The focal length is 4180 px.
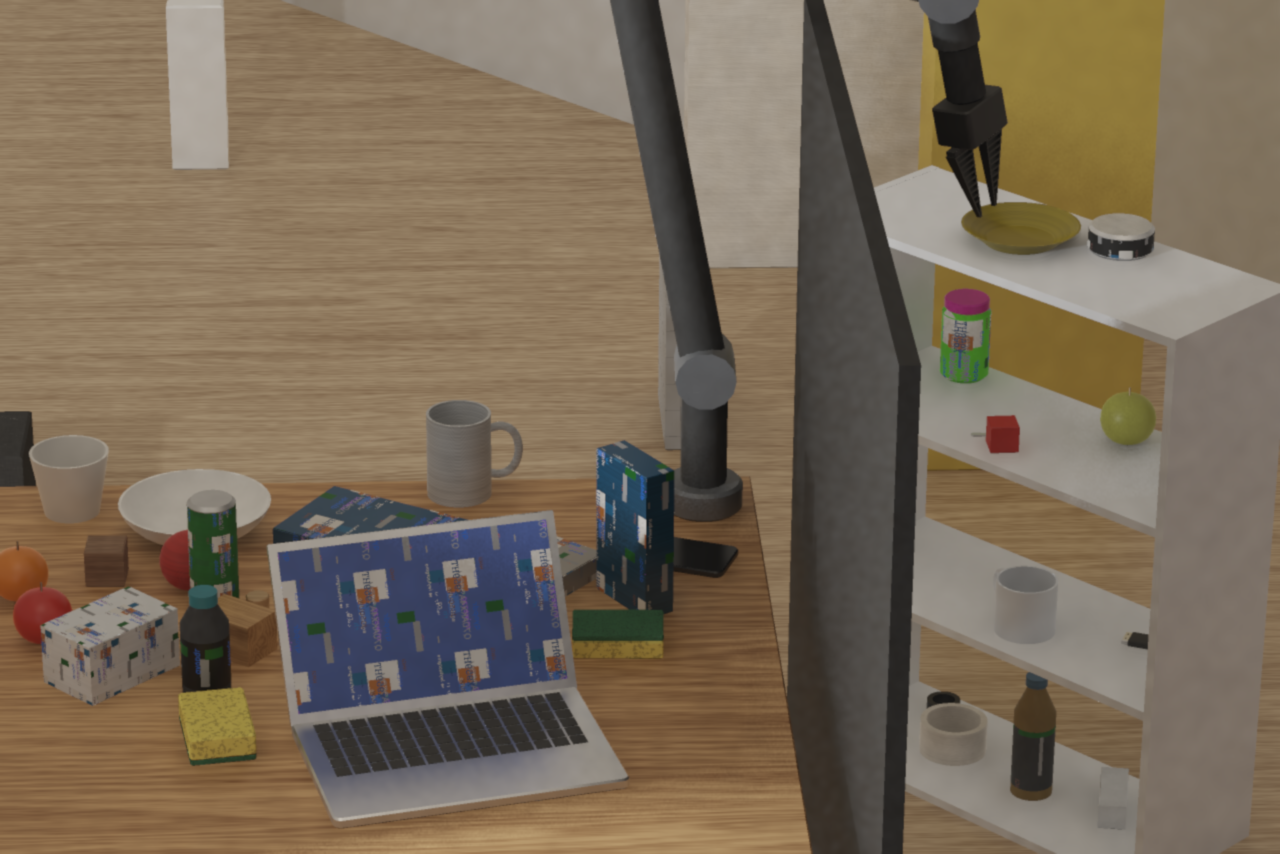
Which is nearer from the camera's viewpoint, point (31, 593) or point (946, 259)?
point (31, 593)

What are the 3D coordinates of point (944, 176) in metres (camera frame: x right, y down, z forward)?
(0.410, -0.337, 5.634)

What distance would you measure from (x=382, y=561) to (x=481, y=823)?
340mm

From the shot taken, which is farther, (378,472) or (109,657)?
(378,472)

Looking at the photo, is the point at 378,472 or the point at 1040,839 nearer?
the point at 1040,839

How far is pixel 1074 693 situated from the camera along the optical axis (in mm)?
5986

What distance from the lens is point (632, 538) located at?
453.4 centimetres

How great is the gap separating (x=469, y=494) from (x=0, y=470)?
4.895 feet

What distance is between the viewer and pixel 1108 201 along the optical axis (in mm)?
6477

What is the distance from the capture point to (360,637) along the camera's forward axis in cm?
433.7

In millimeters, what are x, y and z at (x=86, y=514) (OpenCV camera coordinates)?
(-630, 100, 4764)

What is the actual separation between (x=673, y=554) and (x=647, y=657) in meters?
0.13

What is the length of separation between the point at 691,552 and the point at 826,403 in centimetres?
32.4

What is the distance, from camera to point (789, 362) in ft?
23.11

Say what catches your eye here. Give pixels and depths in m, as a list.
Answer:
- block (106, 561): 4.604 m
- sponge (617, 634): 4.464 m

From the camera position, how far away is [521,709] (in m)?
4.34

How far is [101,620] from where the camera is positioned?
173.06 inches

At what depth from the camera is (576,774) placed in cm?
422.0
